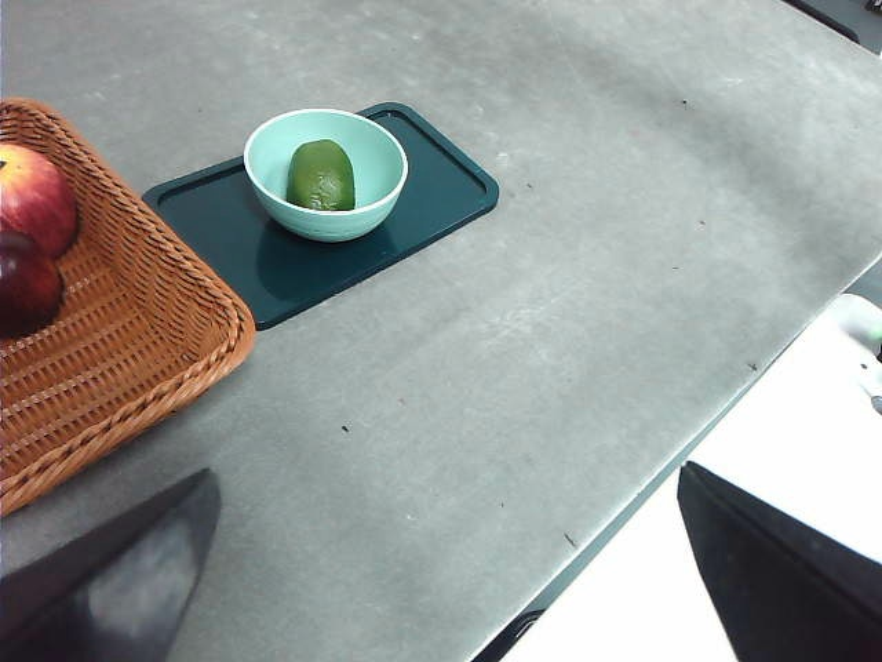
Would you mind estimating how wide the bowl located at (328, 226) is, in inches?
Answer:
Approx. 4.7 in.
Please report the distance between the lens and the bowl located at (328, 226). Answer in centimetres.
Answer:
Approx. 46.7 cm.
